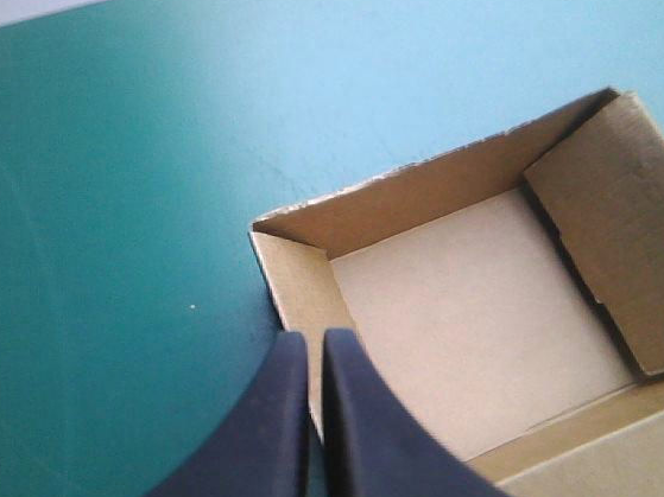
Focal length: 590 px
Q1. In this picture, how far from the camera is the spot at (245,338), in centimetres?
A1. Roughly 46.7 cm.

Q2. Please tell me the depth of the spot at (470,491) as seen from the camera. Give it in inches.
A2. The spot at (470,491) sits about 2.6 in away.

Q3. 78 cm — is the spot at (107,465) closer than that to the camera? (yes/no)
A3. Yes.

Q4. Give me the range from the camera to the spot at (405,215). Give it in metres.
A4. Close to 0.435 m.

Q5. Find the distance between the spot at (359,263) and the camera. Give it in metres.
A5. Roughly 0.480 m.

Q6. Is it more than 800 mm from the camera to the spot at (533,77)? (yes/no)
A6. No.

